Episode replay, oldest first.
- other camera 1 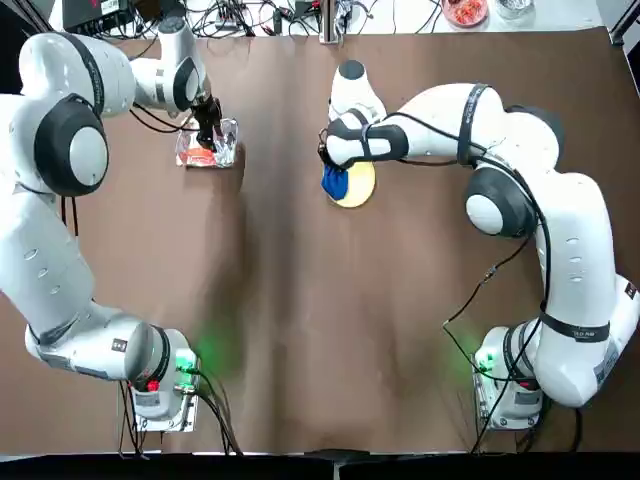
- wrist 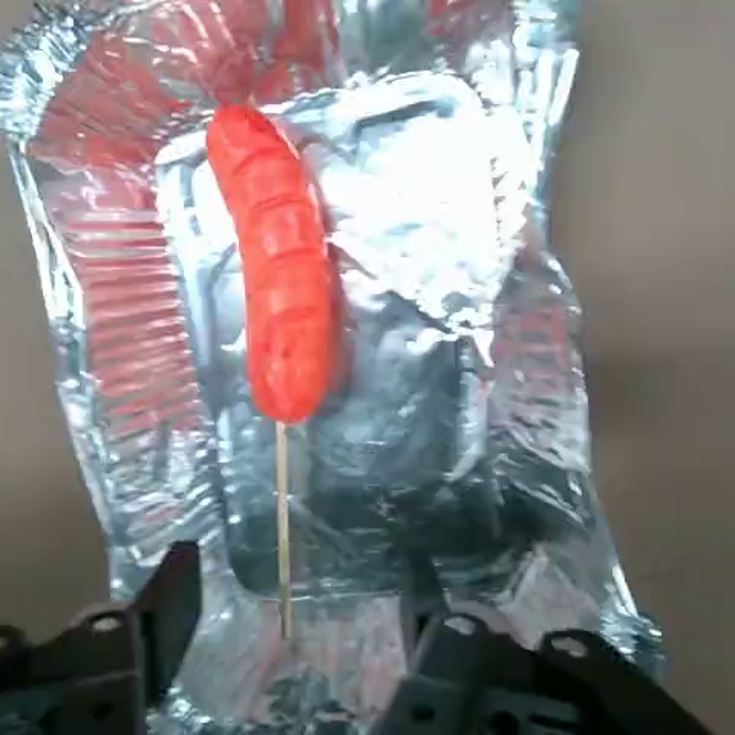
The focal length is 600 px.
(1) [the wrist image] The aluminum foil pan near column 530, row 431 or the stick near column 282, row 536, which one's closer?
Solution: aluminum foil pan
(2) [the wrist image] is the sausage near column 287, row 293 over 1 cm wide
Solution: Yep
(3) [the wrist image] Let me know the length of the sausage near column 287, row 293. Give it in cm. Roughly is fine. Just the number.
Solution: 10
